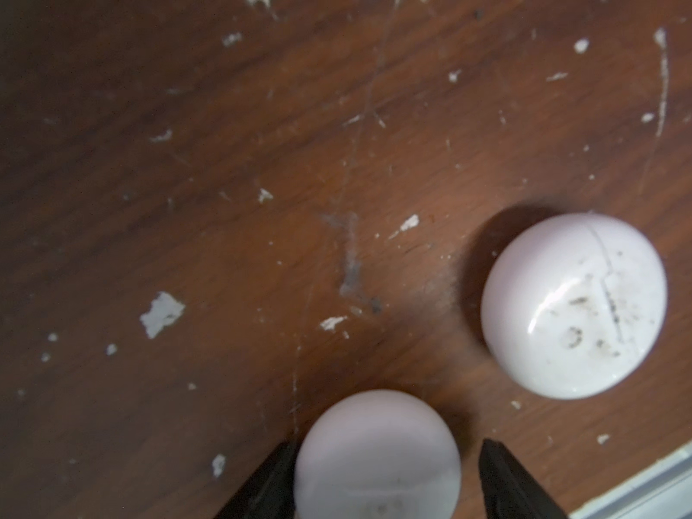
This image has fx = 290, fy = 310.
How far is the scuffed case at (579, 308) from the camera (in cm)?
7.7
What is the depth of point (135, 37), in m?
0.067
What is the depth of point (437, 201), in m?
0.083
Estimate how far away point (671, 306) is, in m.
0.101
